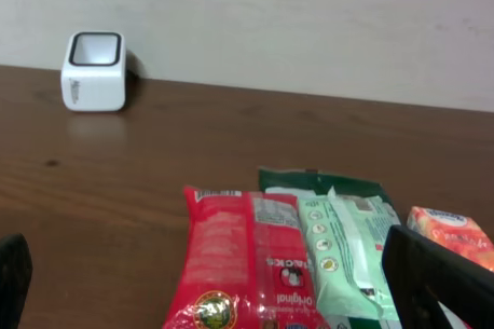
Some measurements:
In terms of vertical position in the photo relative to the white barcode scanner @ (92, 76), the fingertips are further down.
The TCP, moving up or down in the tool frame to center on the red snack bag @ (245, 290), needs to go 12 cm down.
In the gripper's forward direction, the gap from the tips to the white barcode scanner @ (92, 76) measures 40 cm.
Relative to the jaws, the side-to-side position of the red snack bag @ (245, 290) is 3 cm to the right.
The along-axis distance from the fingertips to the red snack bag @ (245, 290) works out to 10 cm.
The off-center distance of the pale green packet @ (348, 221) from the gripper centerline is 12 cm to the right.
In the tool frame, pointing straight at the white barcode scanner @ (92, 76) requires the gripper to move down.
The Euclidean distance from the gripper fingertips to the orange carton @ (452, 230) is 29 cm.
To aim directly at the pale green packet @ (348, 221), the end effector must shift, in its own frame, down.
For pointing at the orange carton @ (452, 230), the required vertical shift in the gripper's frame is down.
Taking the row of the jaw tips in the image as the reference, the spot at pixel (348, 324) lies below it.
